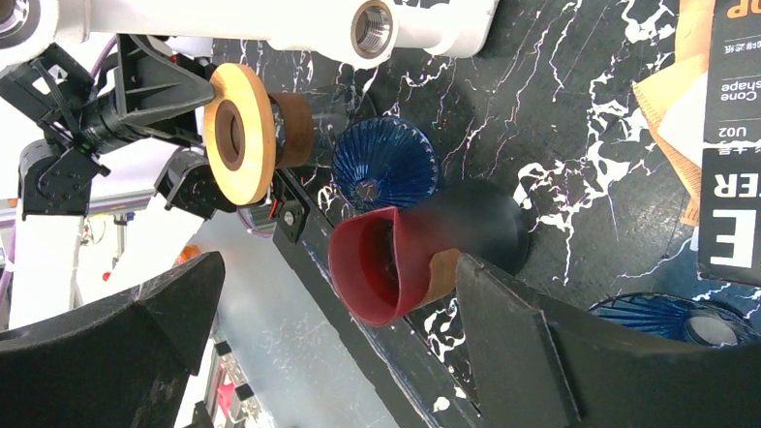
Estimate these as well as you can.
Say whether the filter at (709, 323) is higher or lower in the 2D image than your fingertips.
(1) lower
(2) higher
1

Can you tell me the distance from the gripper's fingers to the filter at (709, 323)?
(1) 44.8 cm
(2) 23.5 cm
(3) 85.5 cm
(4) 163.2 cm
2

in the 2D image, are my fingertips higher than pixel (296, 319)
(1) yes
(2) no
1

